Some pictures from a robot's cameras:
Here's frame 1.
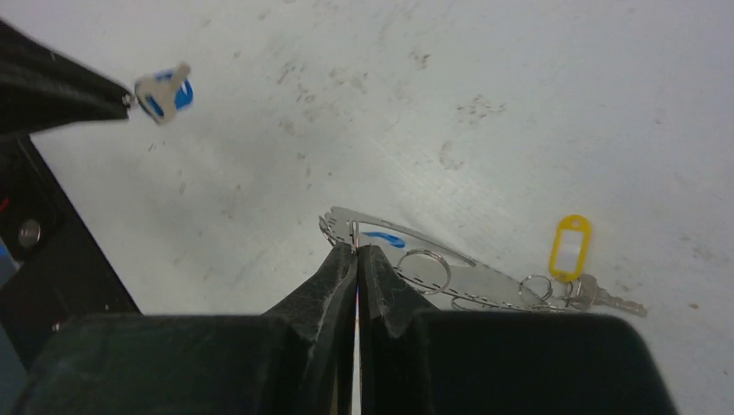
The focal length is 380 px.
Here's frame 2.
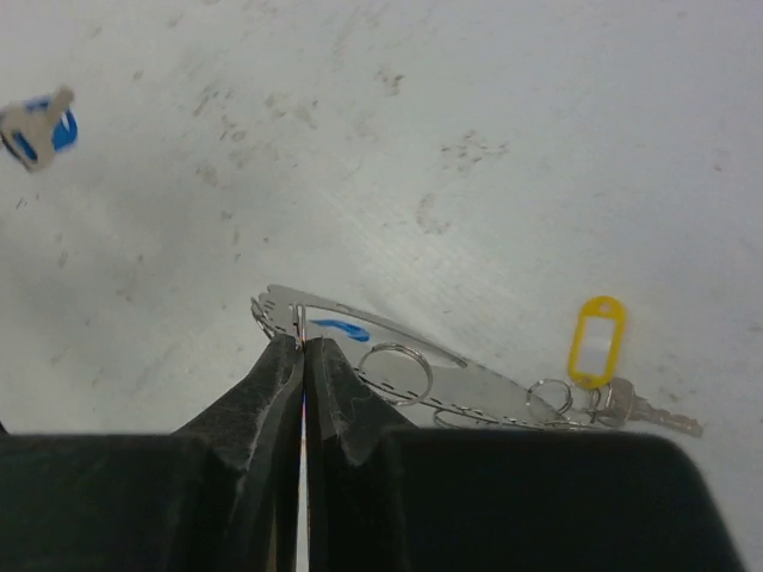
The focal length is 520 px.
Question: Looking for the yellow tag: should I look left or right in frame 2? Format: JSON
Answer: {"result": "right"}

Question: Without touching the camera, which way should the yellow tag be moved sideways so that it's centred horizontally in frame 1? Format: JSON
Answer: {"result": "left"}

